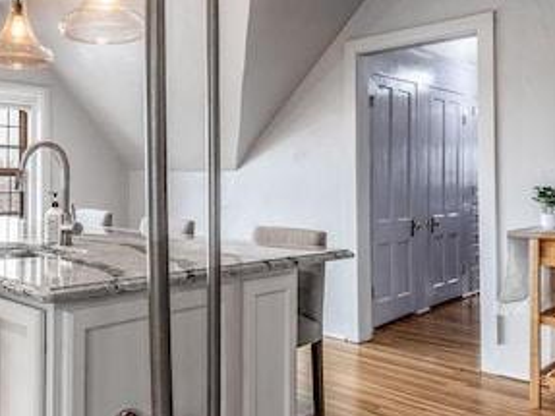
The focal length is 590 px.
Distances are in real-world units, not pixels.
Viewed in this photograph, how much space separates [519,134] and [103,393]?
3.03 m

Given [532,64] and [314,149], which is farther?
[314,149]

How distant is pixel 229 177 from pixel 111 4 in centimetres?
285

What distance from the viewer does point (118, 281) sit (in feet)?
4.67

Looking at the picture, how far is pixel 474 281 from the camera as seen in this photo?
6.36 meters

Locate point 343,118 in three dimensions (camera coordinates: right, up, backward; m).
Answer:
(0.43, 0.64, -4.34)

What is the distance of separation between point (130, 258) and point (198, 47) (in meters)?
2.62

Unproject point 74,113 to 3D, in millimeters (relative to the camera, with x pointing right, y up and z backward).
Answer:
(-2032, 946, -5615)

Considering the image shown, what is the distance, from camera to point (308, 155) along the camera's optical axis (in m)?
4.55

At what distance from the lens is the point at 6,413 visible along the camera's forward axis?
4.67ft

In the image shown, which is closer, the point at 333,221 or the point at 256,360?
the point at 256,360

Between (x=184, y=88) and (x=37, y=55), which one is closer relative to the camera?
(x=37, y=55)

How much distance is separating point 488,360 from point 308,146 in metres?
1.83

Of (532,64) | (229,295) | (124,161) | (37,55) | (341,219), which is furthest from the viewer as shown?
(124,161)

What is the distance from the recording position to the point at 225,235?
4.89 metres

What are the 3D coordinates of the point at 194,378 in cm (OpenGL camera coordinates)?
(-24, -48, -168)

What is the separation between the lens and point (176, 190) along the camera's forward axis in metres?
5.50

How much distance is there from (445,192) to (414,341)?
1.71 m

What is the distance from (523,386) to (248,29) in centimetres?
257

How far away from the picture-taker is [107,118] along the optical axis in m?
5.58

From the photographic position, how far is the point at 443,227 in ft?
18.5

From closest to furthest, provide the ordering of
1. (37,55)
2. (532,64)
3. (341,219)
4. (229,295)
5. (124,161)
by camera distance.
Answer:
1. (229,295)
2. (37,55)
3. (532,64)
4. (341,219)
5. (124,161)

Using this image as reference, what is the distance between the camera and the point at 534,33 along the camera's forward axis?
3636 millimetres
